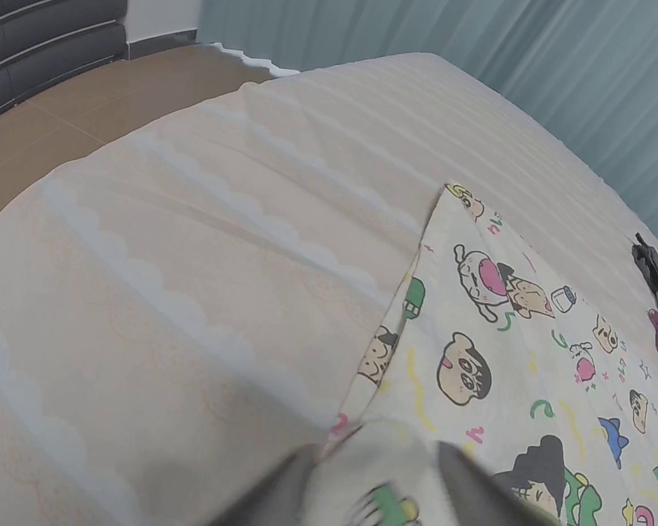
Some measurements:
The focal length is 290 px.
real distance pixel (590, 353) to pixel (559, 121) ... 1.317 m
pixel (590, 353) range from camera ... 0.187 m
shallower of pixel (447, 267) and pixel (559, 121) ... pixel (447, 267)
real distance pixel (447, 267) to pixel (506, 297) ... 0.051 m
